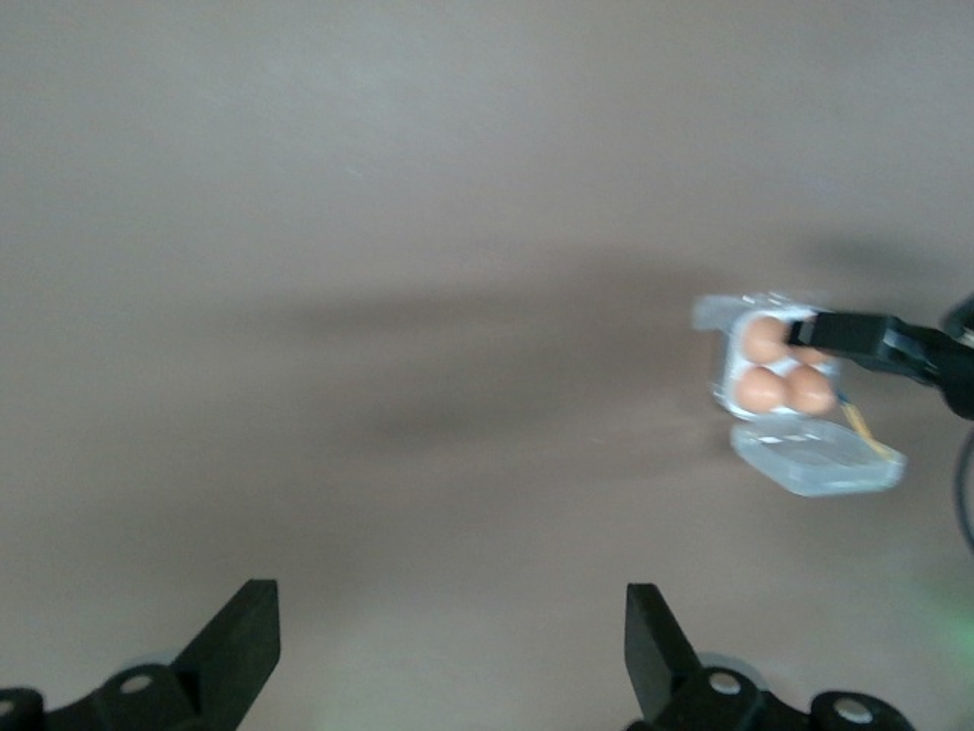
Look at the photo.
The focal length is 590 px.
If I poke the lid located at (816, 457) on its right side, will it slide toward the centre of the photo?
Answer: yes
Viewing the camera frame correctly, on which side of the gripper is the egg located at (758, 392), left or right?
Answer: right
